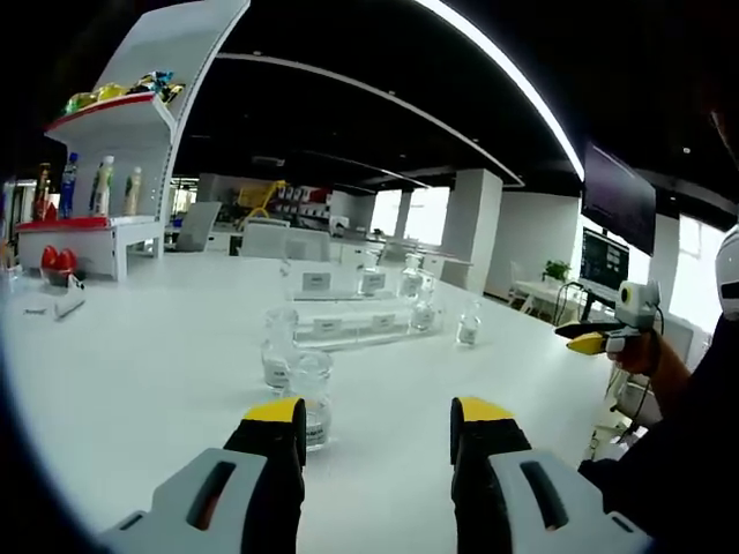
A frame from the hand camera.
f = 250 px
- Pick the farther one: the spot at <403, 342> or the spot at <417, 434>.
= spot at <403, 342>
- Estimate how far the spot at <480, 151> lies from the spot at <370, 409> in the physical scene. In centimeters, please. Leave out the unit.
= 420.4
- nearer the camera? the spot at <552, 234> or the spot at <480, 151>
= spot at <480, 151>
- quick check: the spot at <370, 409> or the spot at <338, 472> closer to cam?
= spot at <338, 472>
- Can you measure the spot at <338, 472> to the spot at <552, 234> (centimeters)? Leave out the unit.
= 524.9
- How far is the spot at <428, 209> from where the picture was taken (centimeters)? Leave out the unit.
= 513.5
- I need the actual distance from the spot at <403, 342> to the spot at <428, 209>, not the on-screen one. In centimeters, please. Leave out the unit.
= 509.7
